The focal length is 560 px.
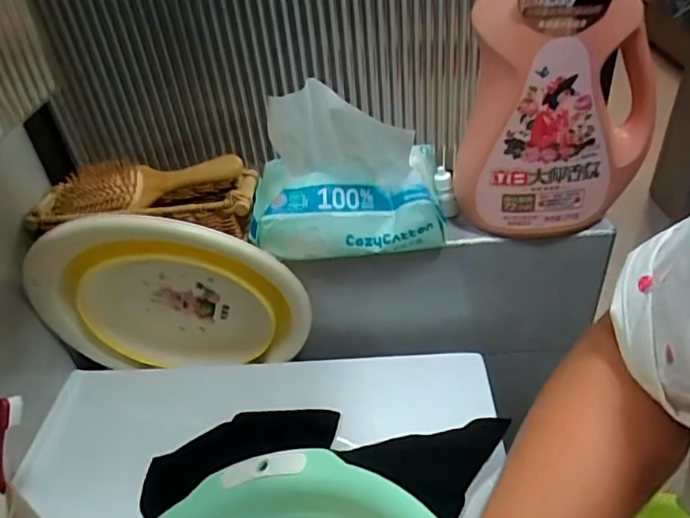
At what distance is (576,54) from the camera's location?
469 millimetres

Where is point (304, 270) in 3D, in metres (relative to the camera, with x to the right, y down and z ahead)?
(-0.044, 0.013, 0.606)

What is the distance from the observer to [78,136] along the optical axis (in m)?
0.65

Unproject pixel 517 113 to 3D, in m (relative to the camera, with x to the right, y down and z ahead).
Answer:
(0.155, -0.131, 0.500)

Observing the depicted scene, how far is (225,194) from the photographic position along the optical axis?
0.58 metres

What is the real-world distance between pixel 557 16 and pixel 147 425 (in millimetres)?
576

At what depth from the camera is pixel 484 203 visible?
1.829 feet

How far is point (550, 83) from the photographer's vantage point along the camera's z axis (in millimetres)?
477

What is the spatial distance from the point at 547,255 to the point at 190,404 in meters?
0.42

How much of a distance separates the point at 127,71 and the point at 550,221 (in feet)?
1.54

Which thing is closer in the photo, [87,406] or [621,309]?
[621,309]

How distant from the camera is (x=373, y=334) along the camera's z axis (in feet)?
2.22

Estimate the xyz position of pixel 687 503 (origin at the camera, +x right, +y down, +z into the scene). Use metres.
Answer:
(0.219, 0.157, 0.355)

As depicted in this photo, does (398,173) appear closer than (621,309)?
No

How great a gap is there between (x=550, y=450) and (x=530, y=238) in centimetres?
31.1

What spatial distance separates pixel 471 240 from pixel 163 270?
324 mm

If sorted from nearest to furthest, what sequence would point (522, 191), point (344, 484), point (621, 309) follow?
point (621, 309), point (344, 484), point (522, 191)

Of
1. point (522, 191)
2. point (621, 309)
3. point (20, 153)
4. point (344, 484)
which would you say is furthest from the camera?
point (20, 153)

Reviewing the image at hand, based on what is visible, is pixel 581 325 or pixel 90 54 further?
pixel 581 325

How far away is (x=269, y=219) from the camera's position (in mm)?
559

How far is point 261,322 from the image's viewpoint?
2.117 ft

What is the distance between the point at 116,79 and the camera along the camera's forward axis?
59.8 centimetres

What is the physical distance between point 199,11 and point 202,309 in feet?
1.04
